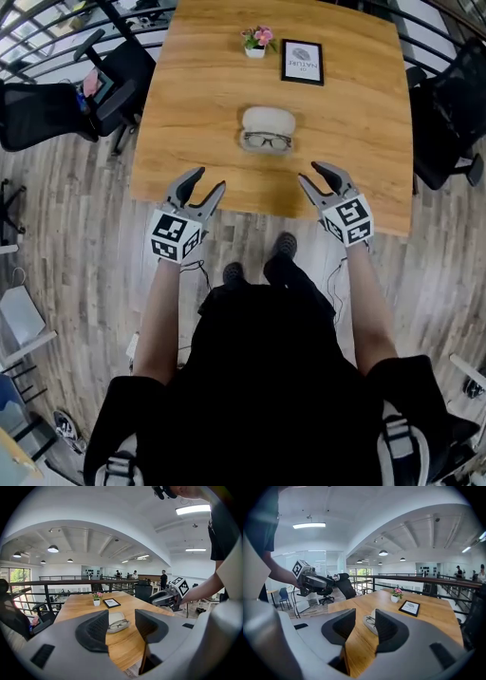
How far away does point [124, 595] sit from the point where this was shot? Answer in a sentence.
In camera coordinates, point [124, 595] has a depth of 1.0 m.
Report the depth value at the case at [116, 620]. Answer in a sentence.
The estimated depth of the case at [116, 620] from the camera is 0.4 m.
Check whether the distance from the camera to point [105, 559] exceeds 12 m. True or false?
False.
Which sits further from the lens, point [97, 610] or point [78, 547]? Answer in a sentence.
Of the pair point [78, 547] and point [97, 610], the one farther out is point [78, 547].
